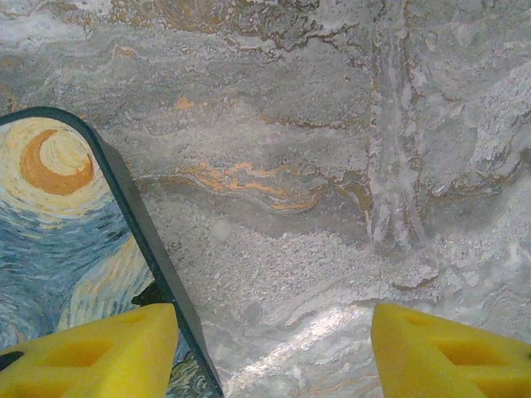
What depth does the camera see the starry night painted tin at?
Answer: approximately 102 mm
